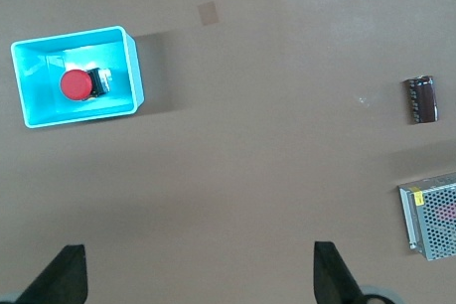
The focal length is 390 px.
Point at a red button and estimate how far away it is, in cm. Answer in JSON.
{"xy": [76, 86], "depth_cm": 46.5}
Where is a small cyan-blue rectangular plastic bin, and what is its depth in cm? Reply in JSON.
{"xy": [41, 60], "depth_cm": 52.3}
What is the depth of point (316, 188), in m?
0.550
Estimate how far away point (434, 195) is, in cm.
50.8
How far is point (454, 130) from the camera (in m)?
0.539
